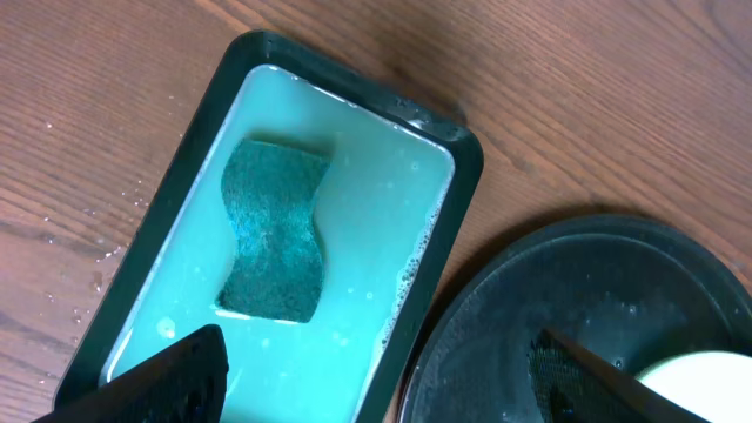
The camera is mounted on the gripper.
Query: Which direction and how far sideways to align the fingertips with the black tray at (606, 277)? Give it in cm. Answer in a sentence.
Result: The lateral move that lines the hand up with the black tray at (606, 277) is 19.8 centimetres to the right.
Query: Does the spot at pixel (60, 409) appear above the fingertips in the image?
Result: No.
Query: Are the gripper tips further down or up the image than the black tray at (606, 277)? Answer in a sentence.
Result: In the image, the gripper tips appear further down.
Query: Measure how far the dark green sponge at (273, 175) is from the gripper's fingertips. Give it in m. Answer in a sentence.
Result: The distance from the fingertips to the dark green sponge at (273, 175) is 0.182 metres.
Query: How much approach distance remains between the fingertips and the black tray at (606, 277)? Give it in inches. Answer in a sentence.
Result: Along the tool axis, the black tray at (606, 277) sits beyond the tool tip by 7.8 inches.
